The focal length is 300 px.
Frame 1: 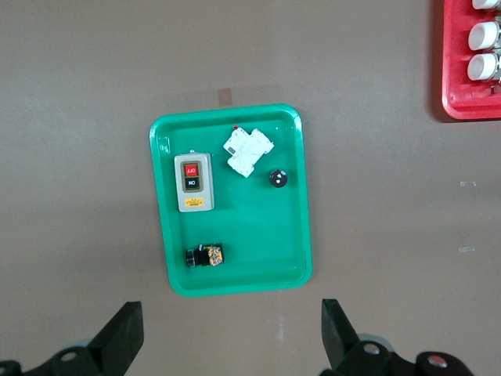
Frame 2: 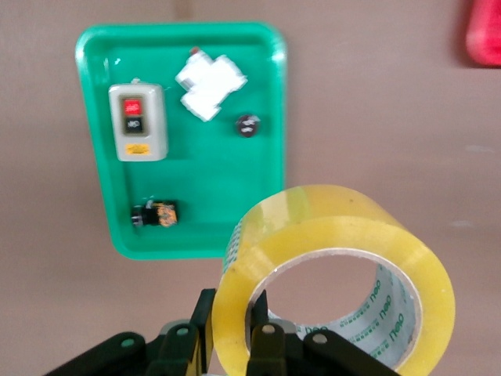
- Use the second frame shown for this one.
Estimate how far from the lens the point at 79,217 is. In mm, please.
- 483 mm
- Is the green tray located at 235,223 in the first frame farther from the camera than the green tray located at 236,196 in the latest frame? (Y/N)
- Y
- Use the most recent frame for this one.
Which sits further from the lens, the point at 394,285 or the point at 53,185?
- The point at 53,185
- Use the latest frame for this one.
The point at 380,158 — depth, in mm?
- 464 mm
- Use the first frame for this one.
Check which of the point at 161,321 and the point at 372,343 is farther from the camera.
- The point at 161,321
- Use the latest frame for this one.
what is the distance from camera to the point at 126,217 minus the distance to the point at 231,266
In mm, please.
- 341 mm
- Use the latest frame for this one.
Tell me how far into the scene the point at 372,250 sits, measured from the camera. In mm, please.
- 123 mm
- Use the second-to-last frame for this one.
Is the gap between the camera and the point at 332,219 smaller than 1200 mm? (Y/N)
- Y
